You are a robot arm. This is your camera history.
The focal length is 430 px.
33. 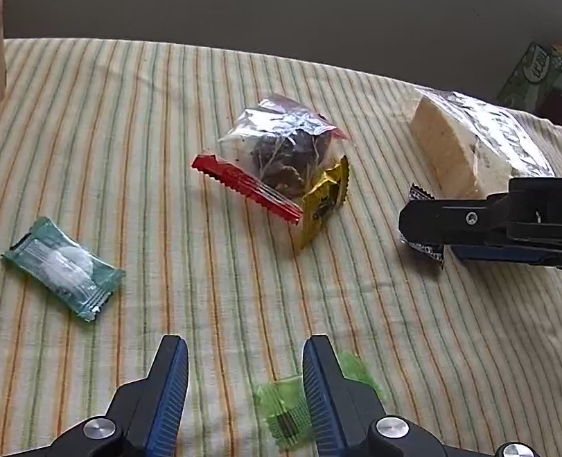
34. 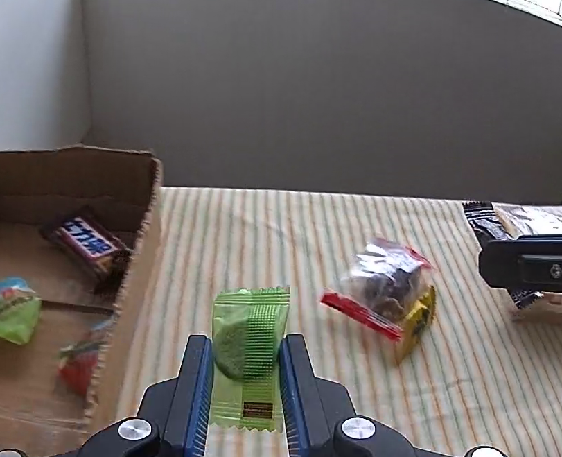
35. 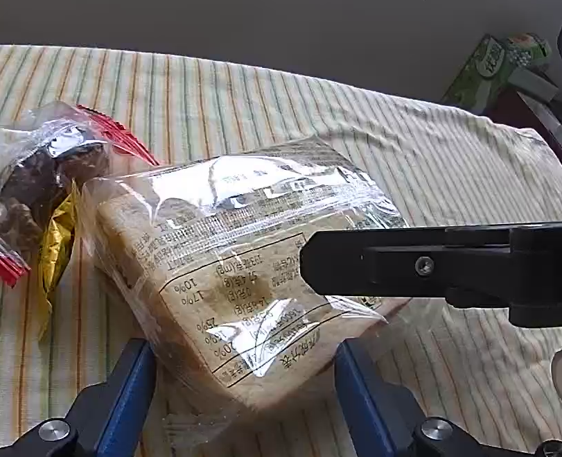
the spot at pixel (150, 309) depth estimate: 4 inches
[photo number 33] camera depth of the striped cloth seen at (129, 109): 8 inches
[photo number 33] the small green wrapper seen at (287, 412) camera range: 5 inches
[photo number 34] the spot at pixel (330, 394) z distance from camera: 4 inches
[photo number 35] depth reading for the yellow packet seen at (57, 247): 5 inches
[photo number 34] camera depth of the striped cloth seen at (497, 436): 8 inches
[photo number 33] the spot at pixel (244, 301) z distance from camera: 6 inches
